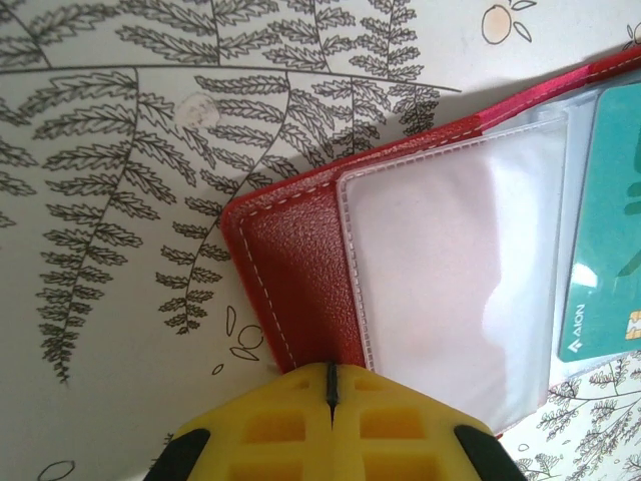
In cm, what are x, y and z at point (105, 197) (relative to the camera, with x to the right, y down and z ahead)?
(-3.7, -0.7, 6.5)

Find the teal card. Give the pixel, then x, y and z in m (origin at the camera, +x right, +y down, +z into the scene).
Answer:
(611, 220), at (0.081, -0.006, 0.108)

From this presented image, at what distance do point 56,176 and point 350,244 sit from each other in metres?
0.05

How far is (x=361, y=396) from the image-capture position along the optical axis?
0.240ft

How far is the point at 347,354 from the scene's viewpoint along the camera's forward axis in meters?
0.09

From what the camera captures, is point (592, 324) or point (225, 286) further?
point (592, 324)

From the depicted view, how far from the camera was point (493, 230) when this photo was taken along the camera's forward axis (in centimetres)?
9.4

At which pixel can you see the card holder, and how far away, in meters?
[300, 261], 0.079 meters

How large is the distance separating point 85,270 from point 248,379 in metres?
0.04

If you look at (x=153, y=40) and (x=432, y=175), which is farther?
(x=432, y=175)

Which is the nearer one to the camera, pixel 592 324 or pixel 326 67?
pixel 326 67

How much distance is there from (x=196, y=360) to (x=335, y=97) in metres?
0.06

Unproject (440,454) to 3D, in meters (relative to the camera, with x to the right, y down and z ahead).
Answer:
(0.017, 0.031, 0.056)

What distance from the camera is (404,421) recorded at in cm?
7.0

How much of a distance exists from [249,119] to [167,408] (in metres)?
0.06

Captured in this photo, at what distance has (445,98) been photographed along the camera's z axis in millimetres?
86

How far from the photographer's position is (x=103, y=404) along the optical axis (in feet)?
0.25

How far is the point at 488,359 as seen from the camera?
0.357 feet

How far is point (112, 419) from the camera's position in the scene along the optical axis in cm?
7.8
